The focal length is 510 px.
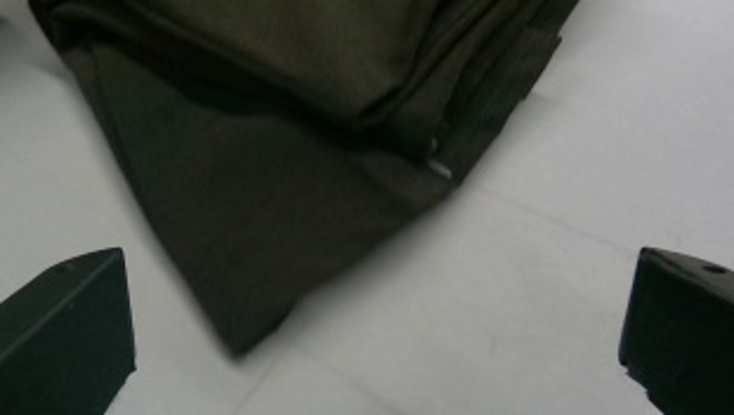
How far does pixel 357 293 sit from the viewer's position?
0.180 metres

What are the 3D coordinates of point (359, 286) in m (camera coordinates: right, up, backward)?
(-0.003, -0.028, -0.181)

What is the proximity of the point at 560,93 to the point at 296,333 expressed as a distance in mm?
158

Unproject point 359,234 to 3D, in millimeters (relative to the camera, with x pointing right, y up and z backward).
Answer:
(-3, -9, -171)

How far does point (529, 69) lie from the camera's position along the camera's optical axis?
213mm

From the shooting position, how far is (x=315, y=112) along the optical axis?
0.617ft

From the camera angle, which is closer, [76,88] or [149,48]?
[149,48]

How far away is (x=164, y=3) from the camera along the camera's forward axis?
0.211 metres

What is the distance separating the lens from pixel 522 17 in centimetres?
22.0

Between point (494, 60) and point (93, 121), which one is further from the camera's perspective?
point (93, 121)

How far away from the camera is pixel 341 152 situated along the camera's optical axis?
186mm

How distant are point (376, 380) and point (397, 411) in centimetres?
1.1

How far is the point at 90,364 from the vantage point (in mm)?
73

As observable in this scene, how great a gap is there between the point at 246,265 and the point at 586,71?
17.8cm

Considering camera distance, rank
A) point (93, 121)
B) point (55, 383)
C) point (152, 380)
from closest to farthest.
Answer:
1. point (55, 383)
2. point (152, 380)
3. point (93, 121)

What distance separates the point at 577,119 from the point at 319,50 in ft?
0.371

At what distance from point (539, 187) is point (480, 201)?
0.024 metres

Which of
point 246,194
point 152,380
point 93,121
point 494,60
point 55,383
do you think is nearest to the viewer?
point 55,383

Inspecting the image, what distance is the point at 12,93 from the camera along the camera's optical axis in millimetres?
260

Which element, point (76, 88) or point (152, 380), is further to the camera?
point (76, 88)

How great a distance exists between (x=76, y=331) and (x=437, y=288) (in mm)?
129

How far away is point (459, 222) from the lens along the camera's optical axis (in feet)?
0.644

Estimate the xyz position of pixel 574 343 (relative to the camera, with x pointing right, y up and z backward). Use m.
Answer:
(0.066, -0.043, -0.166)
